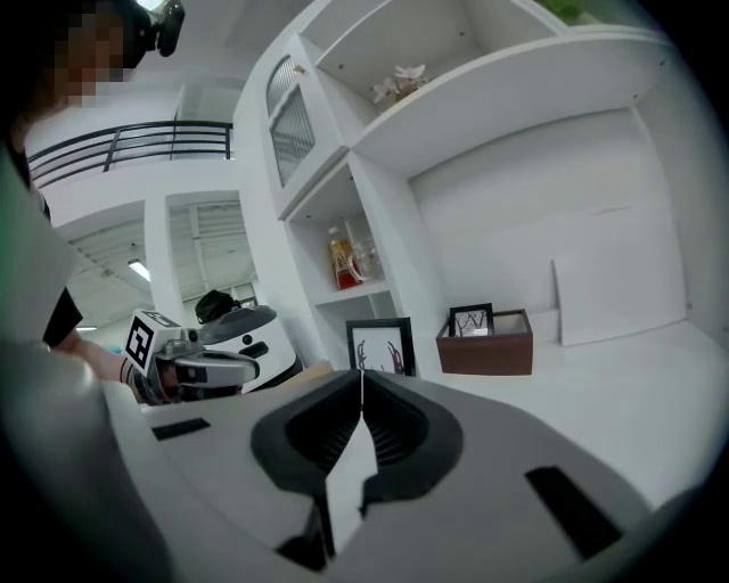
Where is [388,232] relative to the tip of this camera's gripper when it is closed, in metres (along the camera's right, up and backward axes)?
(0.048, 0.150, -0.189)

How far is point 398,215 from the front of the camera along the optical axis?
33.2 cm

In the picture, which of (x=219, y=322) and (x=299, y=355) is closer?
(x=219, y=322)

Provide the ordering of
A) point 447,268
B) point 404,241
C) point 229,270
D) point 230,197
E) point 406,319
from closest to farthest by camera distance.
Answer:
point 406,319
point 404,241
point 447,268
point 230,197
point 229,270

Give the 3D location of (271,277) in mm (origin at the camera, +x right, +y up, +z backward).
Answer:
(-743, 83, -1257)

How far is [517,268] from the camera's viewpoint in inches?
13.02

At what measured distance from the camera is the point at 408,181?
16.89 inches

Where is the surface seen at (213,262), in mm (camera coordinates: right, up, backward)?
(-3394, 566, -3083)

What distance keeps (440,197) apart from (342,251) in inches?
12.05

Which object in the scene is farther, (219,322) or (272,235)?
(272,235)

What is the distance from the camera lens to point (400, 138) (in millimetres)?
255

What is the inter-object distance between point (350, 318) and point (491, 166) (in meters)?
0.573

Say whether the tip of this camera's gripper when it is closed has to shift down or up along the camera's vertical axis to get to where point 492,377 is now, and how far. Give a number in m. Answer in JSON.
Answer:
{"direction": "down", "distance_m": 0.137}

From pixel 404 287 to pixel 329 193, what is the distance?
10.86 inches

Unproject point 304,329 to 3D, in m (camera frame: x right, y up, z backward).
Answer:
(-0.403, -0.276, -1.082)

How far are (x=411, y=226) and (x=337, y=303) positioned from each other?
1.002 feet

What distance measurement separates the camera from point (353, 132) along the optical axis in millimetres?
273

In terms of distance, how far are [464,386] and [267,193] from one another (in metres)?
1.412

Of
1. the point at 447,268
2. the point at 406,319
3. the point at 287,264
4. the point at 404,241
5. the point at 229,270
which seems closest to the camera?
the point at 406,319

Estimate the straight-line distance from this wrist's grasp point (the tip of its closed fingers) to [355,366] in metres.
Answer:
0.271

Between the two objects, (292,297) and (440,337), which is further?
(292,297)

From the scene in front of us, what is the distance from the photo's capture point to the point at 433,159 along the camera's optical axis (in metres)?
0.353

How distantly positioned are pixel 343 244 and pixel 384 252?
0.777 feet

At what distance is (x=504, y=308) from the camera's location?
0.368 metres

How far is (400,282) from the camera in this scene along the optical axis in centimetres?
29.5

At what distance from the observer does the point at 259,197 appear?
111.1 cm

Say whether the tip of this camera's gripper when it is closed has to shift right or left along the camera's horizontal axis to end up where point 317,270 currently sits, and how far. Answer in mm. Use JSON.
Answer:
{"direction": "left", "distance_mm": 134}
